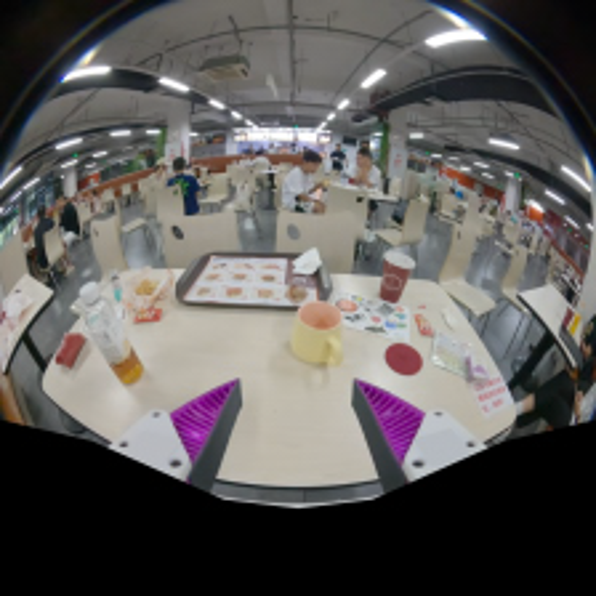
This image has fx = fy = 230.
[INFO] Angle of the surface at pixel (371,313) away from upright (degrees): 89
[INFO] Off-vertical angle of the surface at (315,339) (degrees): 4
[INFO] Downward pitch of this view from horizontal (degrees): 35
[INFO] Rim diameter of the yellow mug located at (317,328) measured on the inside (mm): 79
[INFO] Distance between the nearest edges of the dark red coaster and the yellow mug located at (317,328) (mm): 113
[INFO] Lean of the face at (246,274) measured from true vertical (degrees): 89
